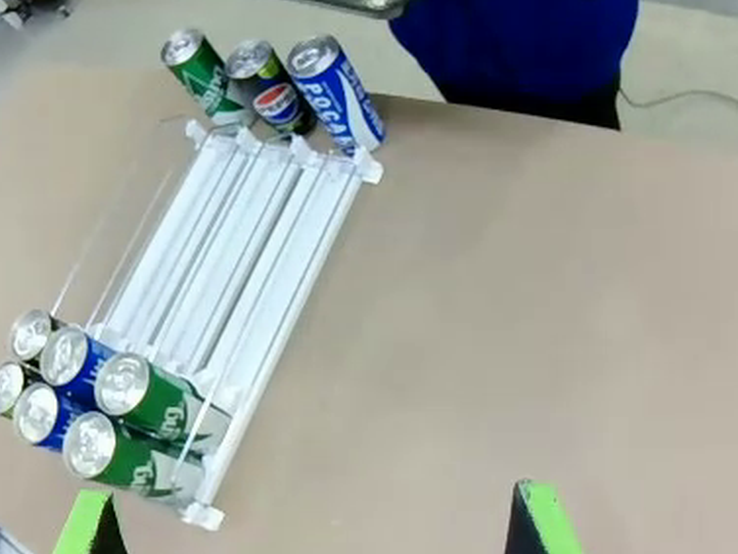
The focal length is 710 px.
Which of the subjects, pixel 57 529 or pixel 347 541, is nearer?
pixel 347 541

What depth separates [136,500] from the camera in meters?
0.639

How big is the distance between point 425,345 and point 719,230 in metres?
0.273

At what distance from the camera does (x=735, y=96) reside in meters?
1.567

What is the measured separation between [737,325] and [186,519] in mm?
491

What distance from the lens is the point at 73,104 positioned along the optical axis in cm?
94.6

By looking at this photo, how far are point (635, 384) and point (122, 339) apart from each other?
1.646ft

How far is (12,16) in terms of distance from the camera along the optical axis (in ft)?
8.899

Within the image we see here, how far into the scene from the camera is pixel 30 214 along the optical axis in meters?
0.877

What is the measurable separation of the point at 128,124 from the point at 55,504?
1.582 ft

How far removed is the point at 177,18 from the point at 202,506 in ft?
7.043

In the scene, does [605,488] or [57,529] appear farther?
[57,529]

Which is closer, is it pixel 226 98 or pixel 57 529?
pixel 57 529

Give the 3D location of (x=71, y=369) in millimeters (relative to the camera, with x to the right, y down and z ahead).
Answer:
(-242, 75, 546)

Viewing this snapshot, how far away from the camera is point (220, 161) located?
77.5 centimetres

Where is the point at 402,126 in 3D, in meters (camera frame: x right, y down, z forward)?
(0.034, -0.153, 0.715)

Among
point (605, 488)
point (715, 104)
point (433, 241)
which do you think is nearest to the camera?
point (605, 488)

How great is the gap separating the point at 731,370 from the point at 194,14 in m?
2.248

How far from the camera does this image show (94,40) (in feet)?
8.125

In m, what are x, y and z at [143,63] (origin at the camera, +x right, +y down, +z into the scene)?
(-0.767, -0.735, 2.296)

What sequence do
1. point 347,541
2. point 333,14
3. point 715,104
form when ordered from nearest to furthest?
point 347,541 → point 715,104 → point 333,14

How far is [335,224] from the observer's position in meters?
0.684

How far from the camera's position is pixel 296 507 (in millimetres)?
583
